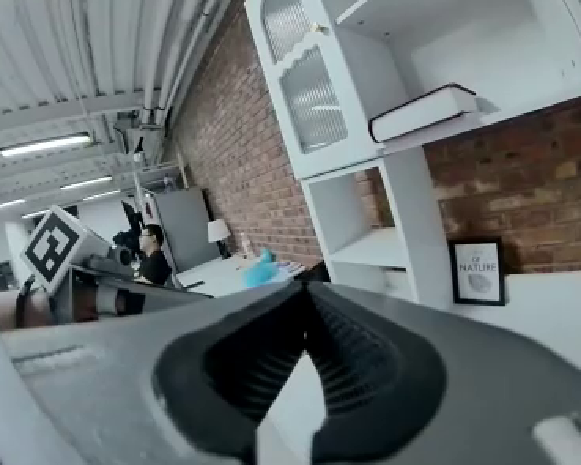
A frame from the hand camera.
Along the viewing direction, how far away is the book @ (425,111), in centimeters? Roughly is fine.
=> 32 centimeters
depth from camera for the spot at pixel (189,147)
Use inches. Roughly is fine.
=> 102 inches
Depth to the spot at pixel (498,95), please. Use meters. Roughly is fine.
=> 0.38 meters
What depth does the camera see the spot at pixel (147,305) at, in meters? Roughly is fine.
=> 0.19 meters
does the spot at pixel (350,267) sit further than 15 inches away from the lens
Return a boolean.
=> true
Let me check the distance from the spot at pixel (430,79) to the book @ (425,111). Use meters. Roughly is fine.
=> 0.30 meters
